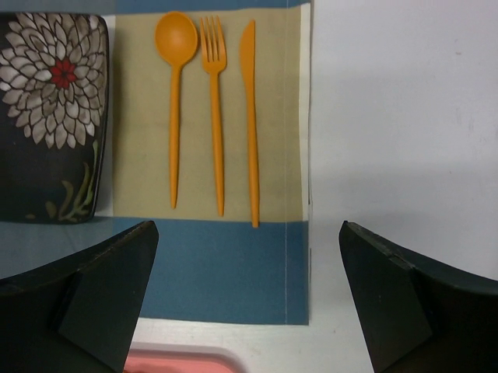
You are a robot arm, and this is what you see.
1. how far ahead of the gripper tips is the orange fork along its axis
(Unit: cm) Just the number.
20.5
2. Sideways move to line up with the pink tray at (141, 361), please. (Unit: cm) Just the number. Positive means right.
-9.8
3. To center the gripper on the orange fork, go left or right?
left
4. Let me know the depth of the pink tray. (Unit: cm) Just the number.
28.5
